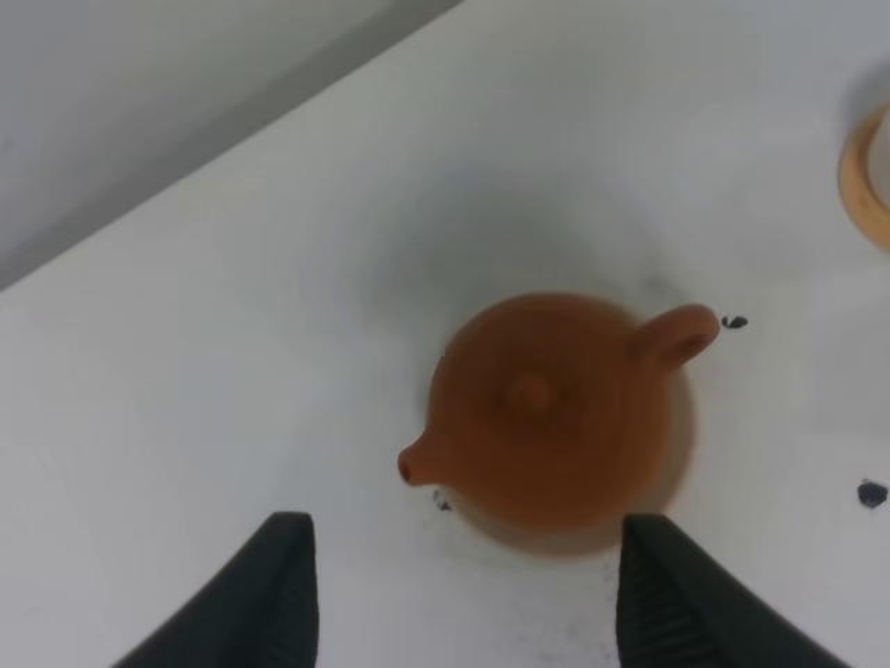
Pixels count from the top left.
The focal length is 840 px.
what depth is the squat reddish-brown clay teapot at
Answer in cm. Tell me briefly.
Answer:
Around 35.4 cm.
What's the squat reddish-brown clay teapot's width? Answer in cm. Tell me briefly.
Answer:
My estimate is 10.3 cm.
